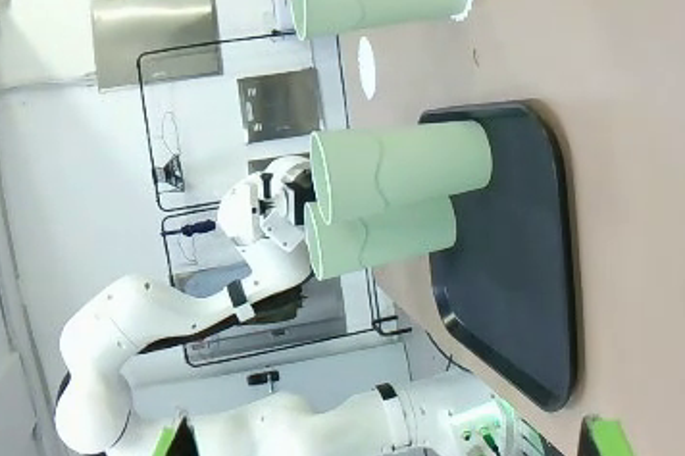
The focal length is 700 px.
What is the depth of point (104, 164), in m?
4.062
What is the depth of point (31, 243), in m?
4.012
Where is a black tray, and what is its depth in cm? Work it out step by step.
Location: (501, 283)
Endpoints: (488, 104), (512, 384)
Apparent size = √((512 - 488)² + (384 - 104)²) = 281 px
Actual size ≈ 26.7 cm
Depth = focal length × actual size / apparent size = 700 × 26.7 / 281 = 66.5 cm
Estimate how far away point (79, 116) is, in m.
3.983
